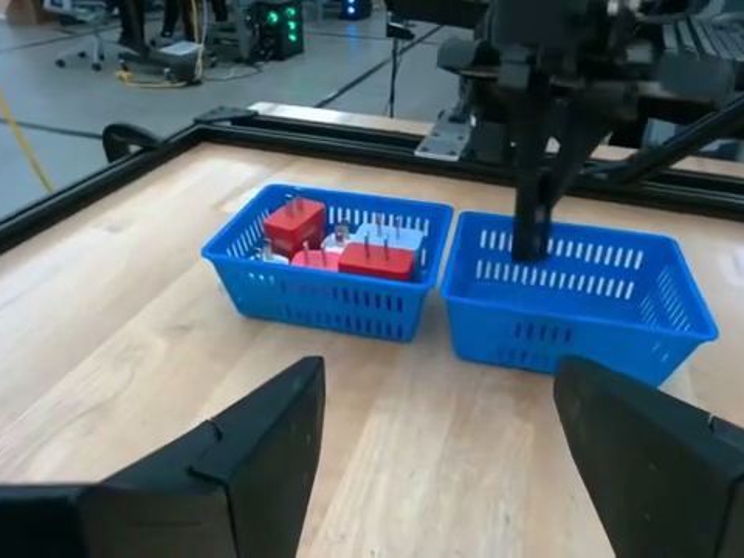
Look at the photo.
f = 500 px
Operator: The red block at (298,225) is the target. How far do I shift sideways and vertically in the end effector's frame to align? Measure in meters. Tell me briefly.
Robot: Shift 0.077 metres to the left and 0.026 metres down.
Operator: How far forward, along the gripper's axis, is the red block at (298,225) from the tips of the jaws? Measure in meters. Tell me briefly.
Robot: That'd be 0.250 metres.
